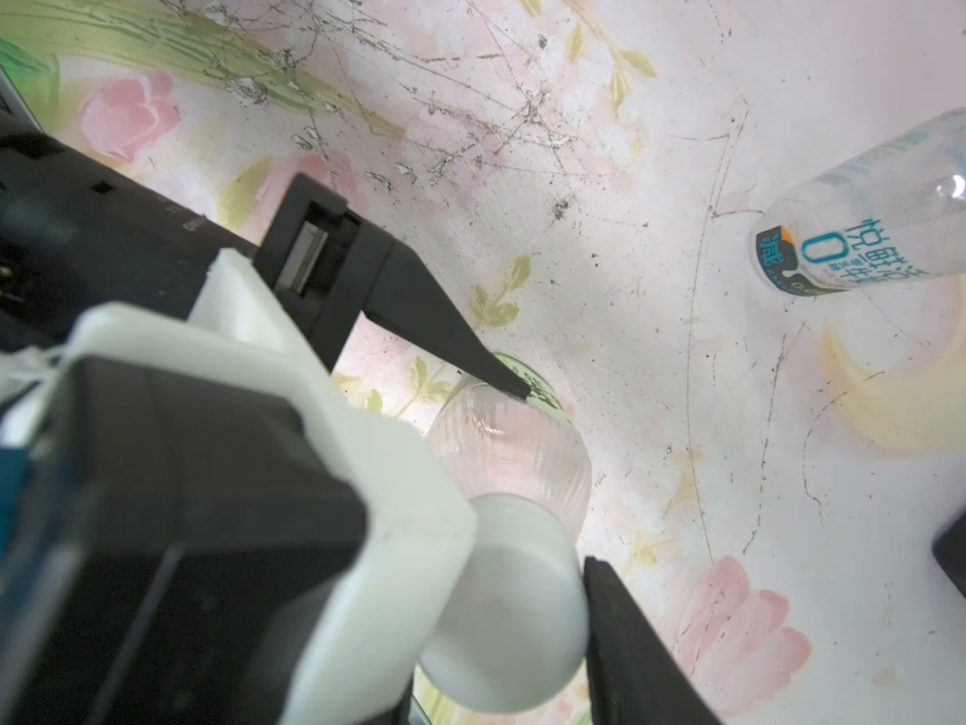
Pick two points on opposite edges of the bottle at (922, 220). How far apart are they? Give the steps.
Real span ≈ 6.8 cm
Endpoints: (905, 133), (934, 277)
Span in pixels = √((934 - 905)² + (277 - 133)²) = 147 px
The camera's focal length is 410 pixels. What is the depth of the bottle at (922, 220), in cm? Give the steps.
Distance from the camera = focal length · real span / span in pixels = 410 · 6.8 / 147 = 19.0 cm
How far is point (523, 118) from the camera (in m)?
0.29
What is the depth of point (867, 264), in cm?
21.6
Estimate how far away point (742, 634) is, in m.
0.30
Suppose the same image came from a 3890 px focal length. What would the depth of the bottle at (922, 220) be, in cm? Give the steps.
Distance from the camera = focal length · real span / span in pixels = 3890 · 6.8 / 147 = 179.9 cm
